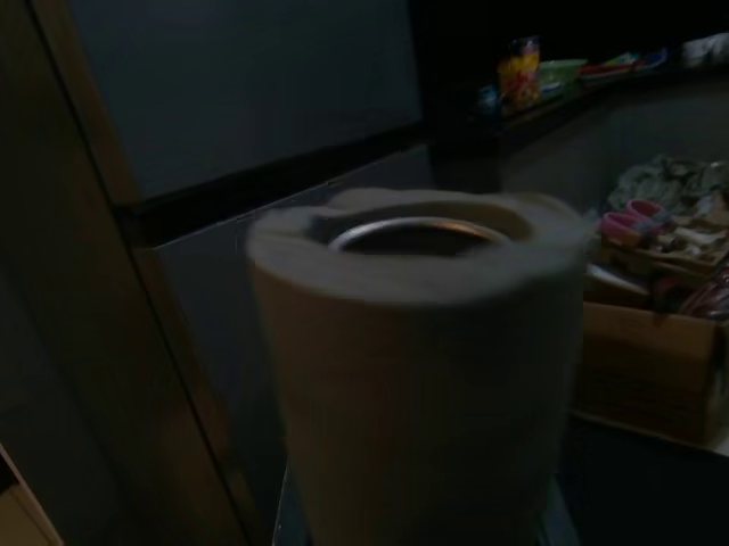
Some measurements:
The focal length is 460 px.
Guess how far pixel (505,415) is from the lens. (Unit: centimetres)
Answer:
5.9 centimetres
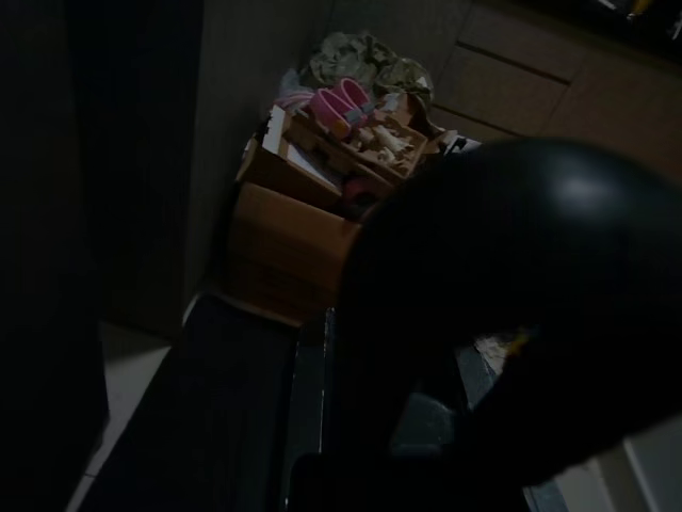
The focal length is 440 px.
Guess how far pixel (17,54) is from the lens. (Unit: centimetres)
Answer:
29.9 centimetres
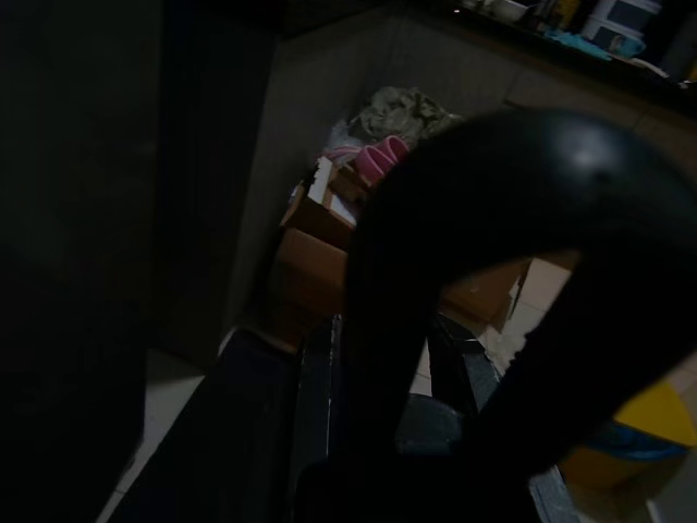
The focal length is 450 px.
Guess how far pixel (158,412) is from the lens. (Unit: centimetres)
Answer:
88.6 centimetres
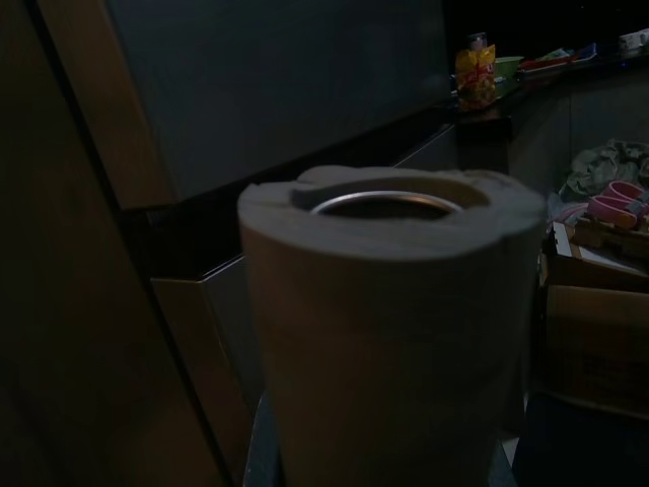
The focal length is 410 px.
Guess how far pixel (161,155) is from the lens. (Unit: centimetres)
Answer:
20.1 centimetres
